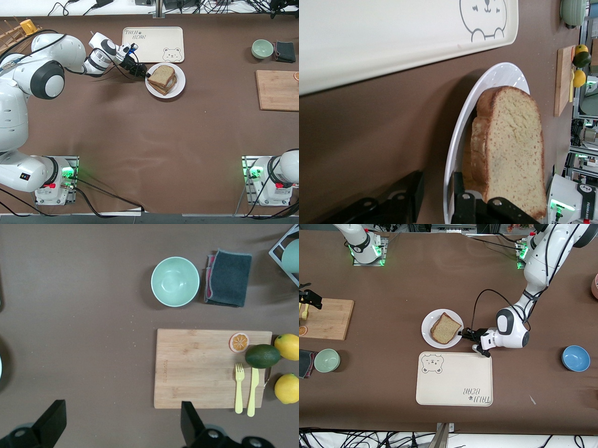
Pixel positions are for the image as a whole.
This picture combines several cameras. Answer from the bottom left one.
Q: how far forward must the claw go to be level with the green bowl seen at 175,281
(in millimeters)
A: 376
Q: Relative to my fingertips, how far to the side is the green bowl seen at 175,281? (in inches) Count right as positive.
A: 4.4
